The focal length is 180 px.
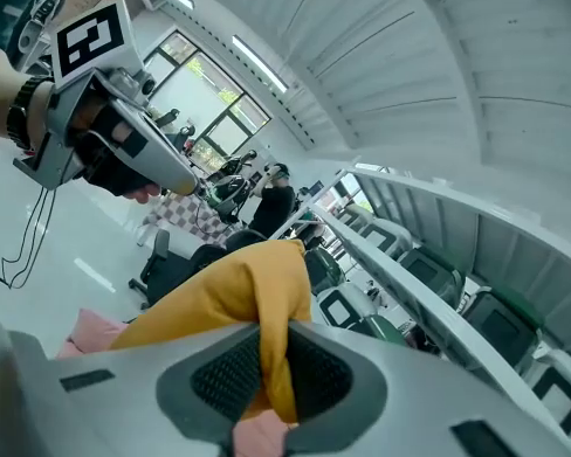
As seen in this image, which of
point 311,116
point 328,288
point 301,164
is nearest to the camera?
point 328,288

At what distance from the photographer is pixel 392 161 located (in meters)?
1.766

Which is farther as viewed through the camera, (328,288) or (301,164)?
(301,164)

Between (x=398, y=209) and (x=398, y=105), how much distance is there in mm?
1213

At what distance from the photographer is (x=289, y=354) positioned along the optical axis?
9.1 cm

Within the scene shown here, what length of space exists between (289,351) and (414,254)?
34.25 inches

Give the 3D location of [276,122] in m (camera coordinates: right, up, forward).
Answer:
(-0.177, 2.327, 3.525)

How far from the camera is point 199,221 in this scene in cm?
150.4

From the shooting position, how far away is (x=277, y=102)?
130.55 inches

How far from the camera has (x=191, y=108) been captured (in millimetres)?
3123

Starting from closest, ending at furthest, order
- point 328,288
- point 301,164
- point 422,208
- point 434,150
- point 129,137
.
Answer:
point 129,137, point 422,208, point 328,288, point 434,150, point 301,164

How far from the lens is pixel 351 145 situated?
7.956ft

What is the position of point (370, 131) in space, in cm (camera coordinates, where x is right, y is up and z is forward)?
(111.4, 127.5, 204.0)

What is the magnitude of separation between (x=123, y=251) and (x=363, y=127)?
3.043 metres

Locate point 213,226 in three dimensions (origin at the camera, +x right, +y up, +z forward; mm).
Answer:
(-668, 25, 1560)

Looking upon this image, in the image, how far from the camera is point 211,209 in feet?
5.106

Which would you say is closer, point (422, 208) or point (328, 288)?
point (422, 208)

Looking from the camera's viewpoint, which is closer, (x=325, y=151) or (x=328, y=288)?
(x=328, y=288)

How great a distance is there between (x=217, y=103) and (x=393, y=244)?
421.7 cm

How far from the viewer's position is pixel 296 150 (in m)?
3.839

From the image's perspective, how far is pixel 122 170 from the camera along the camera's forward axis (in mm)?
132

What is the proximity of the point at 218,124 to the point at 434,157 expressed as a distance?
394.0cm

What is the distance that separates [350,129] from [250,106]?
239.2 cm
